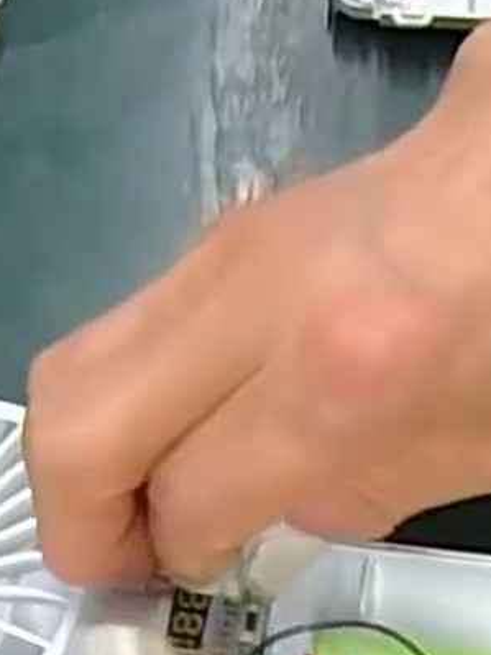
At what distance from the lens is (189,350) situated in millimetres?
194

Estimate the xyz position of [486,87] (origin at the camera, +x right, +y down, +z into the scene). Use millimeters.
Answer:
(45, -45, 230)

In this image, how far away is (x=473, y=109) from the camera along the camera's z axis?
0.228 m

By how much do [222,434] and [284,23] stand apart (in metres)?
0.211

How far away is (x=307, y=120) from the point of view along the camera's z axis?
36.3cm

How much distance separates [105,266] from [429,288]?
16.5 centimetres

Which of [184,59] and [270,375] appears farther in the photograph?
[184,59]

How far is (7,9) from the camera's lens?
1.212ft

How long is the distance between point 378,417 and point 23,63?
22.0 centimetres

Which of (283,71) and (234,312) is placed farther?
(283,71)

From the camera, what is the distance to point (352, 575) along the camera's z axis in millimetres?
240

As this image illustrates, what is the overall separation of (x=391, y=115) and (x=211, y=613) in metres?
0.196

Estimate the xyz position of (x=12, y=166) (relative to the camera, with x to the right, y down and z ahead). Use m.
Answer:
(-0.067, -0.046, 0.348)

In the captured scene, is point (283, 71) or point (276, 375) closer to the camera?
point (276, 375)

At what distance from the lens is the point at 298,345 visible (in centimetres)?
18.8

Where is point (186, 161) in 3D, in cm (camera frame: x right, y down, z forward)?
(-1.7, -4.8, 35.7)

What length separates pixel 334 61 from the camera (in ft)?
1.232

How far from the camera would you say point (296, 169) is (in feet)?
1.165

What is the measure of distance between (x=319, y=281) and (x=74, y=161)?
17.4 cm

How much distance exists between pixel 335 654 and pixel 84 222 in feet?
0.520

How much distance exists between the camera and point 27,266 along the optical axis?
33.8 cm
